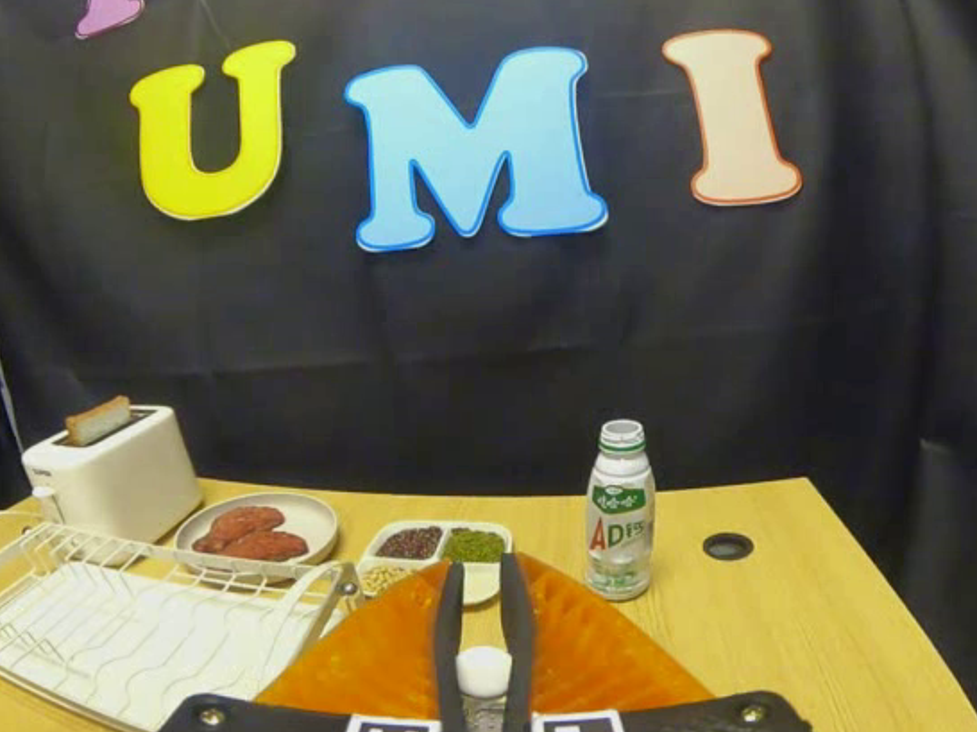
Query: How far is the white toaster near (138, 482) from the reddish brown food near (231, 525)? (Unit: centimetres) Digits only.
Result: 12.7
